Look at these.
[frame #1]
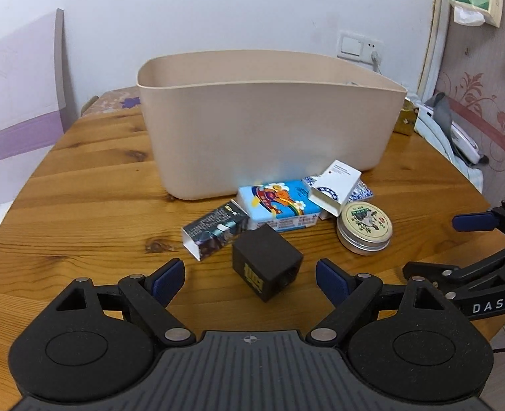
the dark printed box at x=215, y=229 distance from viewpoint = 18.6 cm
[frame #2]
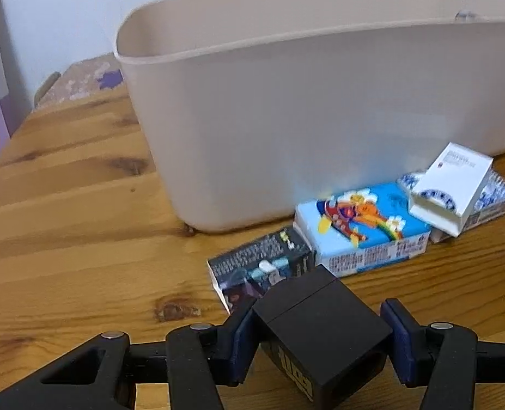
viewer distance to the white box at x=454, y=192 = 19.7 cm
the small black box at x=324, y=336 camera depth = 12.1 cm
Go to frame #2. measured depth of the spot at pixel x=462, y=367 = 7.4 cm
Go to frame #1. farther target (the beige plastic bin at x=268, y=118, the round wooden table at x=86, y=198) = The round wooden table
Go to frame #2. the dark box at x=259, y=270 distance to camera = 19.4 cm
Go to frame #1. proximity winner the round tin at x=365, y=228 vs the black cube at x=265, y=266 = The black cube
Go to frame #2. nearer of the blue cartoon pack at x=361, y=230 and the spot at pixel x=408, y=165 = The blue cartoon pack at x=361, y=230
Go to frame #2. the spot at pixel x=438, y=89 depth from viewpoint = 20.3 cm
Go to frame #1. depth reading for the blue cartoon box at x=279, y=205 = 21.1 cm
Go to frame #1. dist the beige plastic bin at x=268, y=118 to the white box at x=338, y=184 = 8.6 cm
